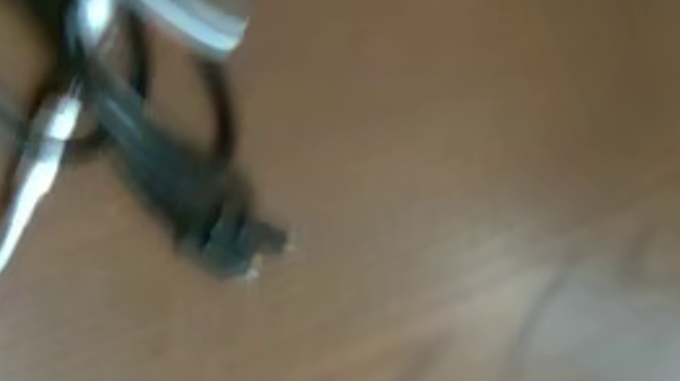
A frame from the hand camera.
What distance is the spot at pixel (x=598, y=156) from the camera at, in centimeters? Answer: 35.5cm
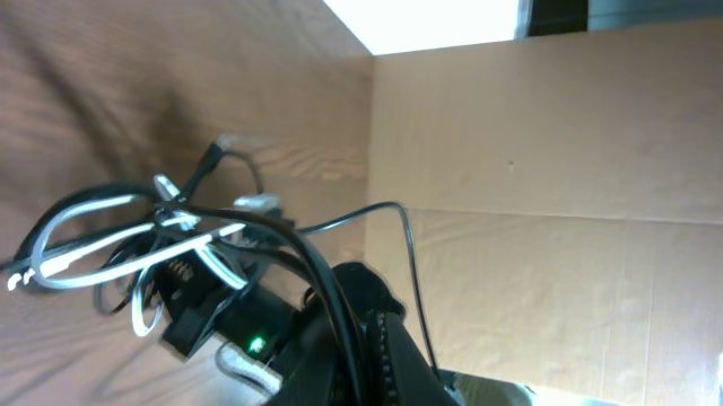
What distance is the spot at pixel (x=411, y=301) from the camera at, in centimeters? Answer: 96.8cm
